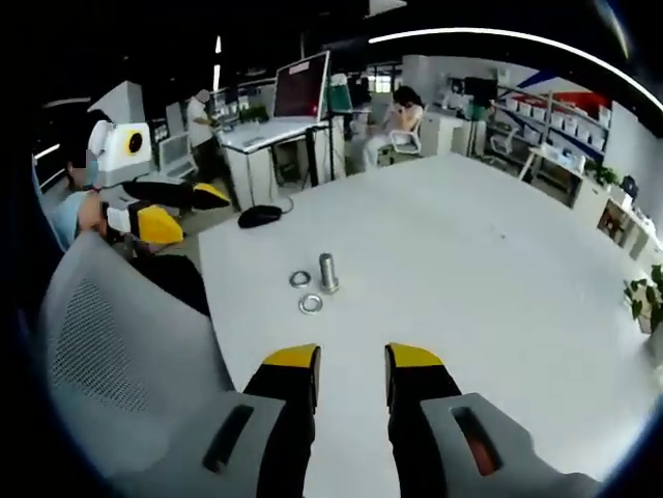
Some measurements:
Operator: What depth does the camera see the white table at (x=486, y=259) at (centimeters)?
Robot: ~36.9 centimeters
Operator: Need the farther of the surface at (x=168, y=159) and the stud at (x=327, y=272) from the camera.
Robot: The surface at (x=168, y=159)
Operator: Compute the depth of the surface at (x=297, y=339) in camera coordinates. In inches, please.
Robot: ~10.6 inches
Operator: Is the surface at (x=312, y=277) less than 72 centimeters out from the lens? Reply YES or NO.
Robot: YES
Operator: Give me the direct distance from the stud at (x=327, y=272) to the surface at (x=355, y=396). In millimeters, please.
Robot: ~170 millimeters
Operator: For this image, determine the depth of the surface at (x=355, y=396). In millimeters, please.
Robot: ~208 millimeters
